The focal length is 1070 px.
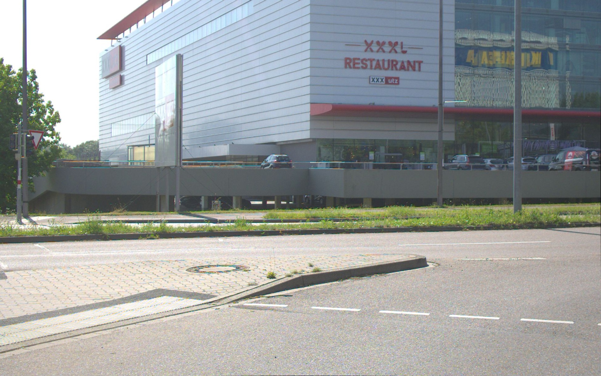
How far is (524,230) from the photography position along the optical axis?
22980 mm

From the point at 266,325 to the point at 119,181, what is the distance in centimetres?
4165

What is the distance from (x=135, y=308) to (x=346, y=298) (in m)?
2.38

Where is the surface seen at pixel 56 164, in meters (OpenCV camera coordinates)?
(-12.32, -0.98, 54.63)

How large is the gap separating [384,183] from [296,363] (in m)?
40.2

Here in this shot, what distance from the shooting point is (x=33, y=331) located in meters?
9.26

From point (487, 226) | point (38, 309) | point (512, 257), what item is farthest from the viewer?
point (487, 226)

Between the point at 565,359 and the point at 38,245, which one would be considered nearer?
the point at 565,359

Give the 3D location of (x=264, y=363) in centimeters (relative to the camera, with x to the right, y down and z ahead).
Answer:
(-25, 133, 799)

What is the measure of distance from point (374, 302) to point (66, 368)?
14.1 ft

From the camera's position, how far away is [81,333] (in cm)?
930

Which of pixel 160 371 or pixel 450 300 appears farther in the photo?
pixel 450 300

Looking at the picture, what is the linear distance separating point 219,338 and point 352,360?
4.67 feet

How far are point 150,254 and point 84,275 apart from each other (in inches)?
149

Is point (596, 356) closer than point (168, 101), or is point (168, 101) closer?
point (596, 356)

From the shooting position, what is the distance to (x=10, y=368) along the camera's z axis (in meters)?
7.75

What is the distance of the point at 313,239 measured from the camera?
2028cm

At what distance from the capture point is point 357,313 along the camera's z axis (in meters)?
10.7

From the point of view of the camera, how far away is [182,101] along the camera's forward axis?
137ft

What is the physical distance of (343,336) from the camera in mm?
9307

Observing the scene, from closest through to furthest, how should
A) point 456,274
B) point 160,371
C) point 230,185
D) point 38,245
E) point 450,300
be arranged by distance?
point 160,371 → point 450,300 → point 456,274 → point 38,245 → point 230,185

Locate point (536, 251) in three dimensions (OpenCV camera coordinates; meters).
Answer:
(3.92, 1.10, 17.67)

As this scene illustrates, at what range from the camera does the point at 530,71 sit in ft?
81.8
